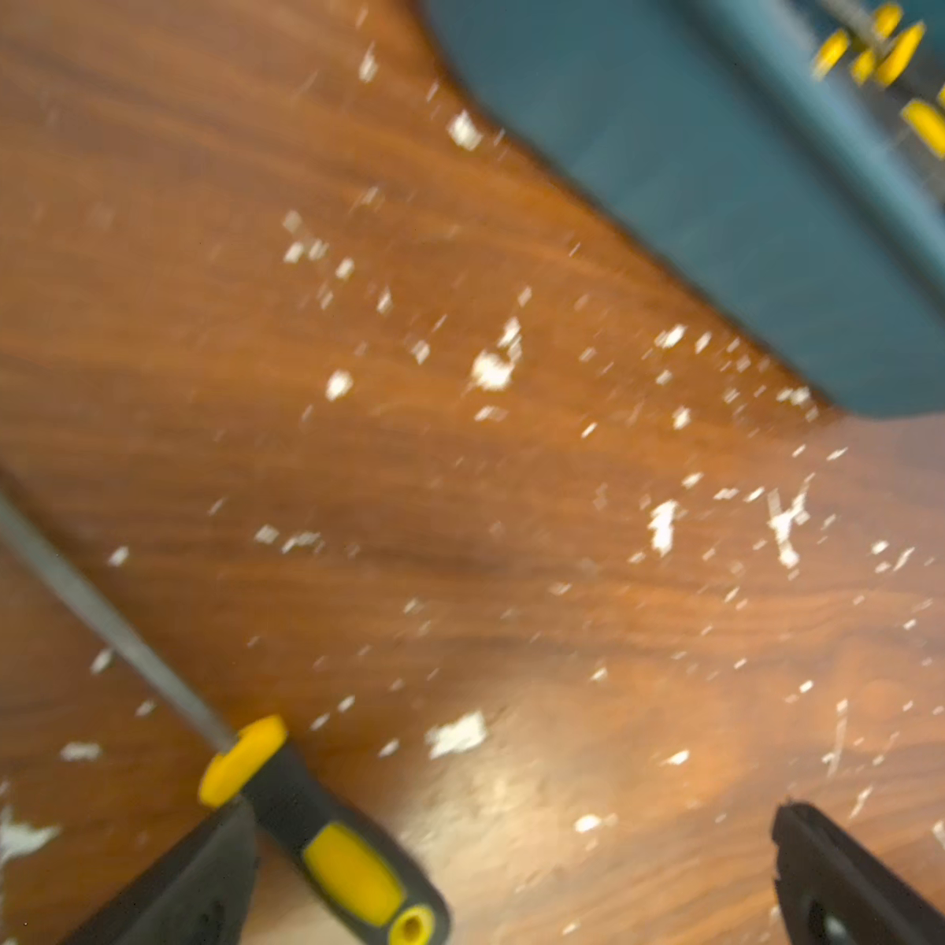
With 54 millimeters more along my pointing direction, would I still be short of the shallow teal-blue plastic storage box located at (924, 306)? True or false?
true

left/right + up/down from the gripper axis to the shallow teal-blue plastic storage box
right 102 millimeters, then up 72 millimeters

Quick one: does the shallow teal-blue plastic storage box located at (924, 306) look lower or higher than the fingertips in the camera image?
higher

